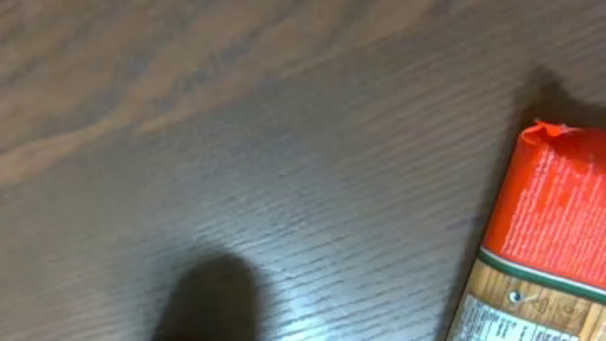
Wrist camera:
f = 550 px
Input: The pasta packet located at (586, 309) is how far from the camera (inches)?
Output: Approx. 8.5in
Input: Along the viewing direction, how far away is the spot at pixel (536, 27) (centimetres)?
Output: Approx. 23.0cm
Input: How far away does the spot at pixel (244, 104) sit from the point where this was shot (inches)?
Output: Approx. 9.8in
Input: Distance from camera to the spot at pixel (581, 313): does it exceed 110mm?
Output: Yes
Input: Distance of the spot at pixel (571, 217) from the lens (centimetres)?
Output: Approx. 21.3cm
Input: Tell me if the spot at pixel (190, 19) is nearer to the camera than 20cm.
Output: No
